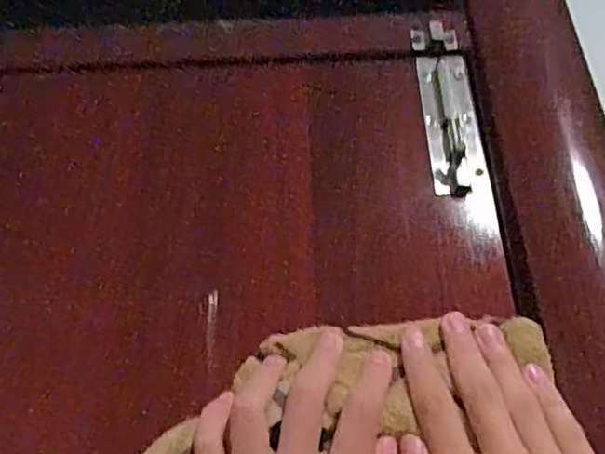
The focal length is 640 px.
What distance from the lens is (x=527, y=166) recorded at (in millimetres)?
422

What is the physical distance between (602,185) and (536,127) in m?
0.061

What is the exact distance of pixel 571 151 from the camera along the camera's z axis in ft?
1.368

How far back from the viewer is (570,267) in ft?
1.240

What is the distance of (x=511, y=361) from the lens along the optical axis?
13.59 inches

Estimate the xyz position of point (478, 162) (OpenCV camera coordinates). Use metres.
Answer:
(0.120, -0.044, 0.439)

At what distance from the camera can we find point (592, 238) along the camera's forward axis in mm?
384

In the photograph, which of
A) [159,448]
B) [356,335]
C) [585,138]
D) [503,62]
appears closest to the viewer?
[159,448]

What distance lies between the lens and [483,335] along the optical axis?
1.177 ft

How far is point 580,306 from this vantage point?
1.194 feet

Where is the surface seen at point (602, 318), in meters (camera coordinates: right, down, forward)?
(0.167, 0.051, 0.358)

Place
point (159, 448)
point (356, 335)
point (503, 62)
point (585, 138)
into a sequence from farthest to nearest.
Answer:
point (503, 62), point (585, 138), point (356, 335), point (159, 448)

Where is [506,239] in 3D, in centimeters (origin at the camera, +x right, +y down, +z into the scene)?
(12.9, 0.8, 40.5)

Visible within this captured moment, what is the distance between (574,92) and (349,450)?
0.290 m

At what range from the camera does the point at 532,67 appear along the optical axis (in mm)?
462

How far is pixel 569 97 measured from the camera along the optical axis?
441mm

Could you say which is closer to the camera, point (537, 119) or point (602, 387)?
point (602, 387)

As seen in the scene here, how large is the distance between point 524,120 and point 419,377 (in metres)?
0.204

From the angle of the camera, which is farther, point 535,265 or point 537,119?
point 537,119

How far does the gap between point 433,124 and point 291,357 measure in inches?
8.03

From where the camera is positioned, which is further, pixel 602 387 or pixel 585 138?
pixel 585 138

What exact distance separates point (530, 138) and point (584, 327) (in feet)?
0.452

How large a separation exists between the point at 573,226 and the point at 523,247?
32 millimetres
